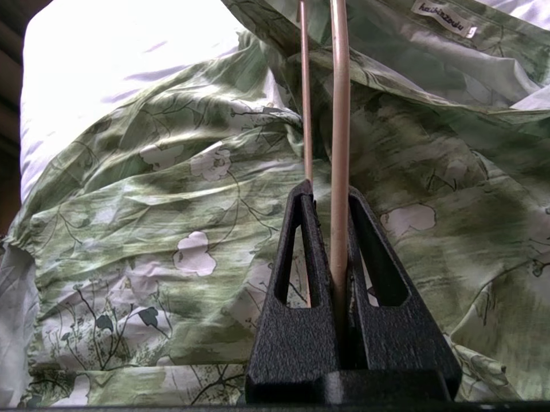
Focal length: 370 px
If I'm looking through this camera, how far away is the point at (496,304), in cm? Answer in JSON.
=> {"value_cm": 23.7}
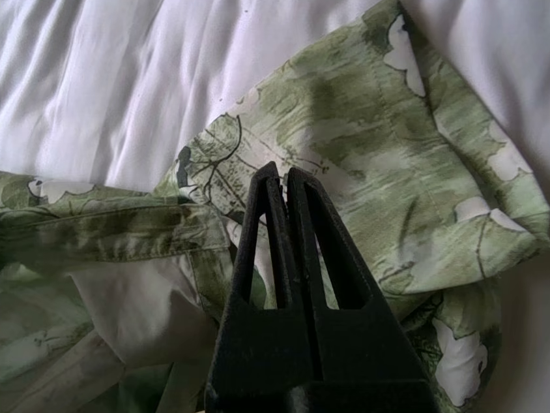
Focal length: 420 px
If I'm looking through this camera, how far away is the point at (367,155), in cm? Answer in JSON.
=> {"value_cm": 24.8}
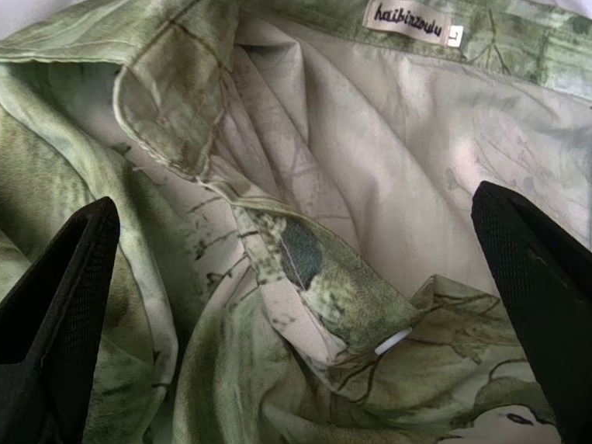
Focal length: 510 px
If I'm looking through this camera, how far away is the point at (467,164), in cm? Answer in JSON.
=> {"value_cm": 27.0}
